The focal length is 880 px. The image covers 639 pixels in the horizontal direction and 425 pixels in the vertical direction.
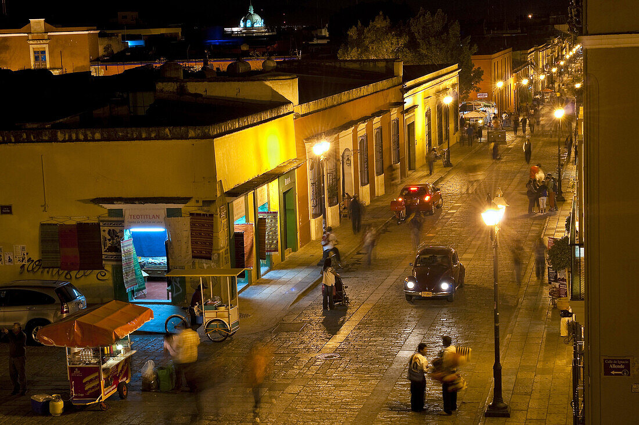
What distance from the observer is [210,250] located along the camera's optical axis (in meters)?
22.8

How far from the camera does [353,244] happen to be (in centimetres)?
3077

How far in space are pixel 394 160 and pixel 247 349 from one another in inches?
989

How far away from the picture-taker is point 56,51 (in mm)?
59219

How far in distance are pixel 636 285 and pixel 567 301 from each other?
28.3 feet

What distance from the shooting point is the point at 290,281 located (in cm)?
2566

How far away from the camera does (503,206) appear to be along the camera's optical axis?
1678 cm

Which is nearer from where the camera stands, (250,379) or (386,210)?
(250,379)

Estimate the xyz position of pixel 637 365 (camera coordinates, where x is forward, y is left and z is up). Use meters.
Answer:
(11.78, -4.24, -2.05)

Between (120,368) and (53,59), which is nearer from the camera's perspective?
(120,368)

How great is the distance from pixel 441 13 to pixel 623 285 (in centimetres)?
5624

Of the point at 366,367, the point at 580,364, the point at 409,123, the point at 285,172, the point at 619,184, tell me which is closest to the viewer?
the point at 619,184

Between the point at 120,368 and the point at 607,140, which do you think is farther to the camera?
the point at 120,368

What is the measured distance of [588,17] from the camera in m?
11.6

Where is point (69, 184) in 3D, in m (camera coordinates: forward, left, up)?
(22.91, 6.49, 0.72)

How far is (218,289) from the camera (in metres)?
22.8

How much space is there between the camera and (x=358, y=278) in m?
26.2

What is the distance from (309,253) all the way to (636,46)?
1874 cm

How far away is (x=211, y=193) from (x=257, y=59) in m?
35.3

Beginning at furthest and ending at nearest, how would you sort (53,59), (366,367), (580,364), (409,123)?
(53,59) → (409,123) → (366,367) → (580,364)

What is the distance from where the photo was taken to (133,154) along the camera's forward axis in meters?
22.7

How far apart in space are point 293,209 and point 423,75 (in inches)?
966

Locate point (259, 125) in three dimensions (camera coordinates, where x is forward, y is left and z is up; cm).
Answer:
(2639, 180, 260)
